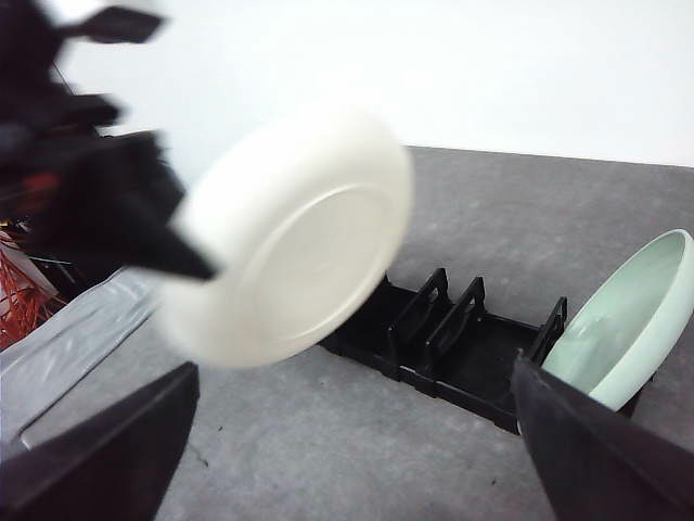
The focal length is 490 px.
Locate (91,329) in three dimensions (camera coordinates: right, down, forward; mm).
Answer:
(-411, 109, 765)

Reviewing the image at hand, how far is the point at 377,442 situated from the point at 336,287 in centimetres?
20.3

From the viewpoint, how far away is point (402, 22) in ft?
2.654

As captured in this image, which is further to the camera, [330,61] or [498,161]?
[330,61]

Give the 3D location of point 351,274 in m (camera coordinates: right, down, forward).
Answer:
(-0.003, 0.011, 0.357)

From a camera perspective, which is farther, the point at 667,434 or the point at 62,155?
the point at 667,434

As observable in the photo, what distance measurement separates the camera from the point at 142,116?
1.599 meters

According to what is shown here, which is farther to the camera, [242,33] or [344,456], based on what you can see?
[242,33]

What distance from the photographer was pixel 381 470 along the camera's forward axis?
1.482 ft

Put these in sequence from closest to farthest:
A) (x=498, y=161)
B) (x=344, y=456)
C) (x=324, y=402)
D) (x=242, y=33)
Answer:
1. (x=344, y=456)
2. (x=324, y=402)
3. (x=498, y=161)
4. (x=242, y=33)

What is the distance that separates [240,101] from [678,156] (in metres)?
0.941

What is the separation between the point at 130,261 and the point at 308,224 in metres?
0.101

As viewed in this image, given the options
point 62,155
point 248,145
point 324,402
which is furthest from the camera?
point 324,402

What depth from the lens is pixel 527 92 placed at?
29.63 inches

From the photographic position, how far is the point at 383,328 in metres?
0.579

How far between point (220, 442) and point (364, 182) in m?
0.362

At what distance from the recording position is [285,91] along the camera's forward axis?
108.8cm

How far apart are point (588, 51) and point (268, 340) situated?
60.3 cm

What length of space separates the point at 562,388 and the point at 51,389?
75.0 cm

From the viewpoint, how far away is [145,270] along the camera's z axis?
0.829 ft

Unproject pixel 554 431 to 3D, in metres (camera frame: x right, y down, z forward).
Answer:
(0.041, 0.036, 0.103)

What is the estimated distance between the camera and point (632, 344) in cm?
29.5

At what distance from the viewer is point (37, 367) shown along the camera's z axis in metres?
0.725
